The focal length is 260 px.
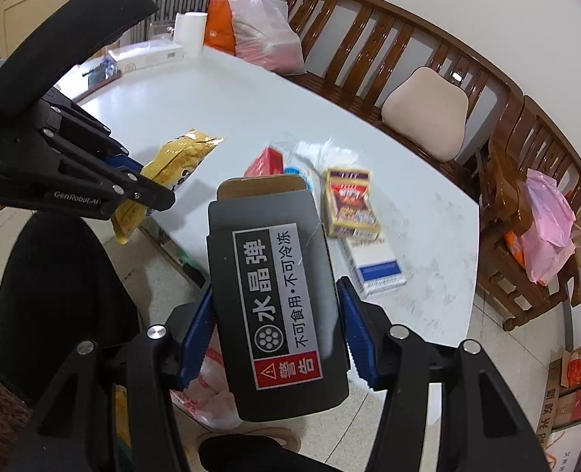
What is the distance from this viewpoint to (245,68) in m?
0.57

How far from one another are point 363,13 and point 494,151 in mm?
969

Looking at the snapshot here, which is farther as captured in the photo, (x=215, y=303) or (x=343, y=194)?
(x=343, y=194)

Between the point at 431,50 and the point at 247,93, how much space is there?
1156 mm

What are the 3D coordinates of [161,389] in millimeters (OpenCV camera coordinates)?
(-34, 42, 54)

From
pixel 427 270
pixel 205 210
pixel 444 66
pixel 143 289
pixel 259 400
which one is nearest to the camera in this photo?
pixel 259 400

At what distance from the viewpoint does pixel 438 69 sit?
959 mm

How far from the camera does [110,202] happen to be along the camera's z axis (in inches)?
4.07

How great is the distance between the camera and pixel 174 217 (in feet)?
0.91

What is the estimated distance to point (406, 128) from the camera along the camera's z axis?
1.01m

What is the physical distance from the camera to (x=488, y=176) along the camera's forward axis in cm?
81.5

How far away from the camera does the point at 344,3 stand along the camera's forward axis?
0.97 m

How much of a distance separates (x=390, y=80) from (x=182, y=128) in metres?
1.20

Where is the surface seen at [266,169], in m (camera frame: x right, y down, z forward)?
(-0.026, -0.074, 0.278)

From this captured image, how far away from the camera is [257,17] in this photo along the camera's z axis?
0.83m

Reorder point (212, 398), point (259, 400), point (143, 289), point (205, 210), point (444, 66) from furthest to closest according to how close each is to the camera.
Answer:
point (444, 66)
point (143, 289)
point (212, 398)
point (205, 210)
point (259, 400)

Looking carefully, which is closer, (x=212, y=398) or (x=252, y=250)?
(x=252, y=250)

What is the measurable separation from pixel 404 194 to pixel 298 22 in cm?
136.1

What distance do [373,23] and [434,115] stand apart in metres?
0.63

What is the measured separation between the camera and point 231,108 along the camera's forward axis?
1.418ft

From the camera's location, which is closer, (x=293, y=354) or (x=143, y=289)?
(x=293, y=354)

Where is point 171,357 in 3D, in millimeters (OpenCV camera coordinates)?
(-37, 39, 68)

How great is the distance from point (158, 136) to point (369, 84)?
1.22 meters
